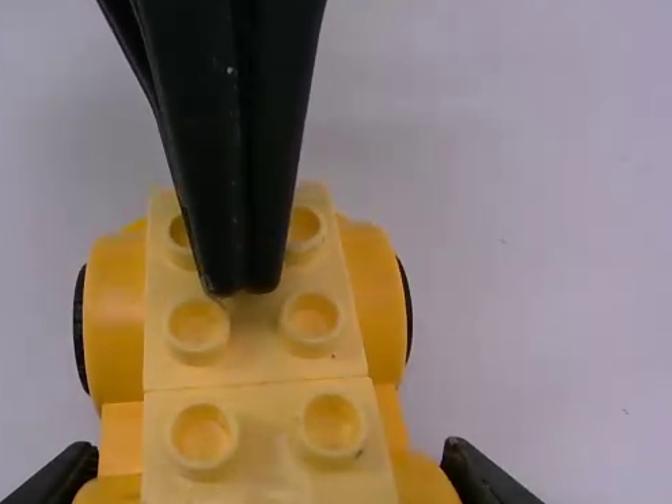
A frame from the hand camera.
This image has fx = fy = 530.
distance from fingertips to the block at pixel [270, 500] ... 0.033m.
